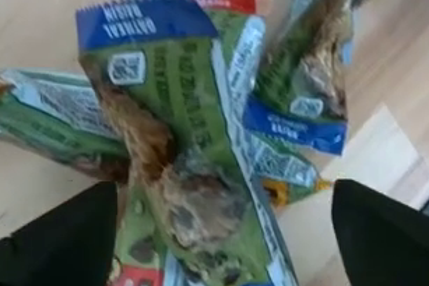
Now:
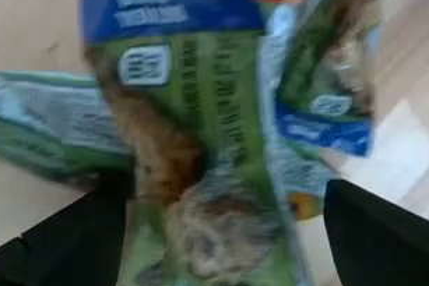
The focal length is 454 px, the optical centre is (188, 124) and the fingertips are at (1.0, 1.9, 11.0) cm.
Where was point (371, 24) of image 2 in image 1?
[344, 36]
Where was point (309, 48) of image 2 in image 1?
[288, 56]
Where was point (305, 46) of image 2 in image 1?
[284, 54]
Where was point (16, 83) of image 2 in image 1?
[35, 80]
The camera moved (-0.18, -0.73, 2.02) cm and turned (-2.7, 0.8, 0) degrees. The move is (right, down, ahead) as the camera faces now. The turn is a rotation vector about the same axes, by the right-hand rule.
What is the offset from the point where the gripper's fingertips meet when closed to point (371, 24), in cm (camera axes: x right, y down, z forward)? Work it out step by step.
Same point in image 1: (344, 36)
Lens distortion: small
With the camera's turn undone = (344, 36) rotated by (2.7, -0.8, 0) degrees = (339, 14)
Disparity in x = 339 - 371 = -32 px
Pixels from centre = 339 - 188 = 151 px
Depth = (focal length · move right - pixels from centre · move ahead) / disparity = (454 · (-0.18) - 151 · 2.02) / (-32) = (-81.72 - 305.02) / (-32) = -386.74 / (-32) = 12.1 cm
Right of the camera = (x - centre x) · depth / focal length = (371 - 188) · 12.1 / 454 = 4.9 cm
Down from the camera = (y - centre y) · depth / focal length = (24 - 124) · 12.1 / 454 = -2.7 cm
Offset = (right, down, depth) - fingertips = (4.9, -2.7, 12.1) - (1.0, 1.9, 11.0) = (3.9, -4.6, 1.1) cm
Between the fingers? no
